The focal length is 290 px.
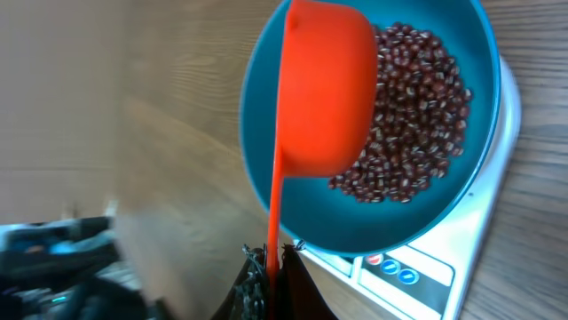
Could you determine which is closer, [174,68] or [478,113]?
[478,113]

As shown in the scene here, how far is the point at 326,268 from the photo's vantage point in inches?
10.76

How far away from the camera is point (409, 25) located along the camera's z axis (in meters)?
0.184

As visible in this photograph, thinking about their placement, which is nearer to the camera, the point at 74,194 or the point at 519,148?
the point at 519,148

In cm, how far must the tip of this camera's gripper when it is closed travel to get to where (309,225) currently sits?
10.1

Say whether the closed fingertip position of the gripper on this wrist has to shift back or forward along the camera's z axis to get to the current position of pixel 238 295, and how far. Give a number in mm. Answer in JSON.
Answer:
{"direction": "back", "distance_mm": 32}

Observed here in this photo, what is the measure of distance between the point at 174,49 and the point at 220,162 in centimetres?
28.1

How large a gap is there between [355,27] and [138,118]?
730 millimetres

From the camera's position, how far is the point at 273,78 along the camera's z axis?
22.8 centimetres

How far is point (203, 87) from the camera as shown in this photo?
1.566 ft

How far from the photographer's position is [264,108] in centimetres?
23.2

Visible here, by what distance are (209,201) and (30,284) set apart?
9.74 inches

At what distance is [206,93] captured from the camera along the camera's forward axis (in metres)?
0.472

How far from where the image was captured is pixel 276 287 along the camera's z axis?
0.071 metres

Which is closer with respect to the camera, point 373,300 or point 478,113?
point 478,113

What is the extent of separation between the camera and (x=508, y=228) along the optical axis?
7.33 inches

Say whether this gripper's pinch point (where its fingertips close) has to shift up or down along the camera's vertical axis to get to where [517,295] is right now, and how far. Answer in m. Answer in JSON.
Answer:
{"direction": "down", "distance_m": 0.052}

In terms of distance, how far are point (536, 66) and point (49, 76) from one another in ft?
2.913

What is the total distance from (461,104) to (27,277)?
12.87 inches

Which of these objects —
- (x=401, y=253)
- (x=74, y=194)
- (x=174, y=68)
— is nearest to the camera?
(x=401, y=253)

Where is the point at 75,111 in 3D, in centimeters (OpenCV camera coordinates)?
(-53.5, -12.2, 74.1)

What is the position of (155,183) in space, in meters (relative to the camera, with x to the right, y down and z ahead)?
(-0.272, 0.054, 0.620)

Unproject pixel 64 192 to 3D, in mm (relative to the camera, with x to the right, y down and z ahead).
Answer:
(-588, 91, 771)

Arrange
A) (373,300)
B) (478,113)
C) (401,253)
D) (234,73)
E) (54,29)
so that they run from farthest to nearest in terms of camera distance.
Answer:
(54,29), (234,73), (373,300), (401,253), (478,113)

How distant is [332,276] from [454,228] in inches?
5.37

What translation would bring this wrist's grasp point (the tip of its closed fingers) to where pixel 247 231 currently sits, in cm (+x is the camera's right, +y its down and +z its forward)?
(-4.6, 6.3, 29.2)

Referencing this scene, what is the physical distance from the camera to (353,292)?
0.881 feet
